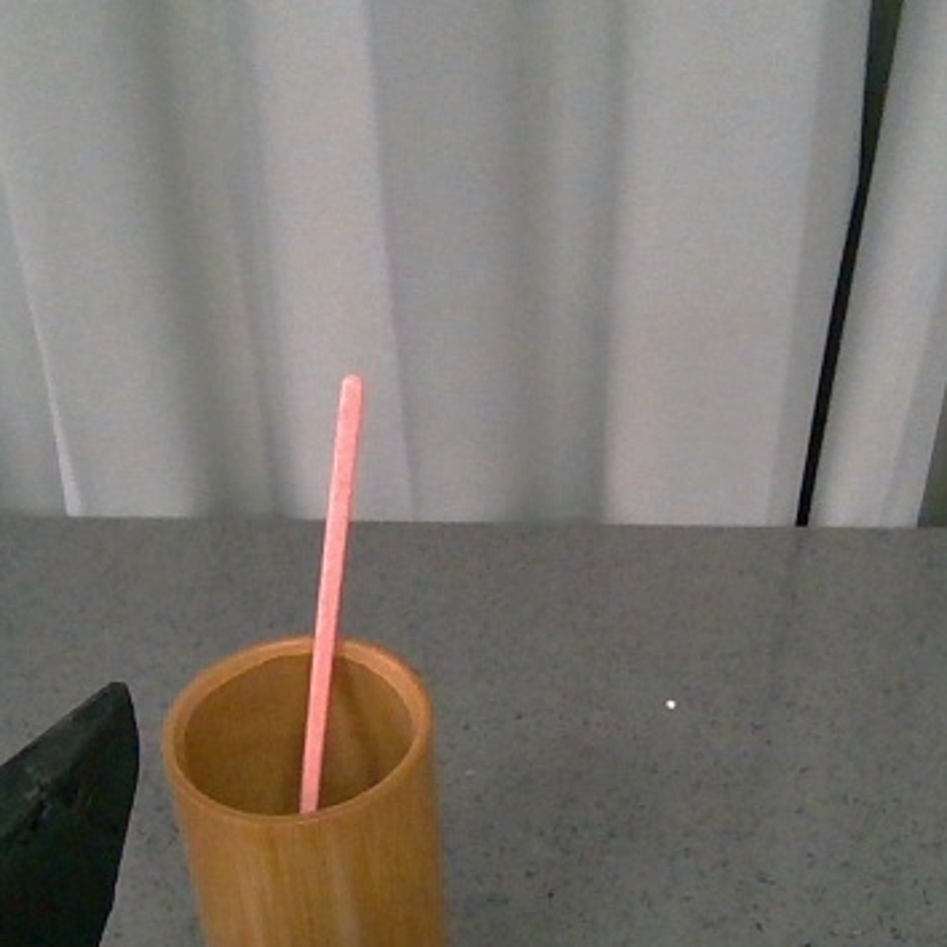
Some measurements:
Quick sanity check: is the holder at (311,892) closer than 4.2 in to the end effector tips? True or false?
false
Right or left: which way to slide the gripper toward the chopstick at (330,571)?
Left, no doubt.
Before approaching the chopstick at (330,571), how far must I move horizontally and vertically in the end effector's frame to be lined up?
It's 5.2 cm left and 12.9 cm down in the gripper's frame.
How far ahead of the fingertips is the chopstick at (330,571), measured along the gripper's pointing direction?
Something like 20.6 cm.
